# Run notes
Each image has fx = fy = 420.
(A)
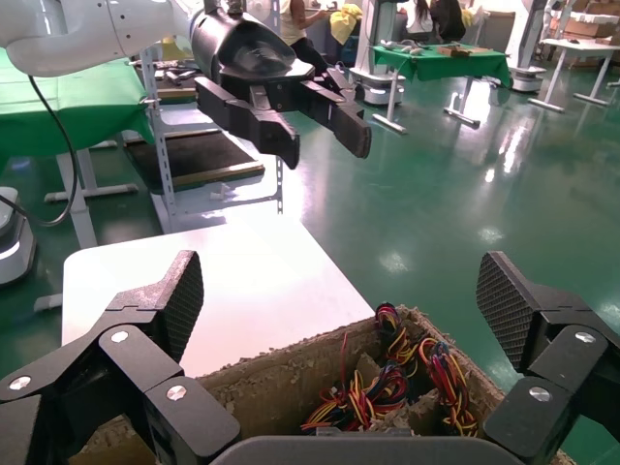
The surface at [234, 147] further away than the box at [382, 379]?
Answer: Yes.
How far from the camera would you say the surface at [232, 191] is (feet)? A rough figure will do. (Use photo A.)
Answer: 6
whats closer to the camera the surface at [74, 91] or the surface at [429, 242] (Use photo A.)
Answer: surface at [74, 91]
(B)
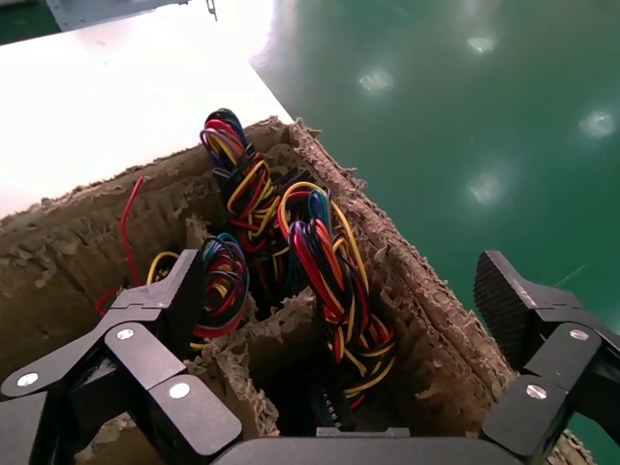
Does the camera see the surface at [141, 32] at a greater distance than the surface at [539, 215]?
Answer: No.
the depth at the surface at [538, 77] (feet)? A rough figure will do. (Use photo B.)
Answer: 5
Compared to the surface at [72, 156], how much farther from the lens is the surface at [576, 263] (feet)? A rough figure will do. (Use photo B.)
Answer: 2
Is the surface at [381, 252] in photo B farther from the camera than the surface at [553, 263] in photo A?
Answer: No.
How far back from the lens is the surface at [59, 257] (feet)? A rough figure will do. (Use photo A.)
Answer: 7
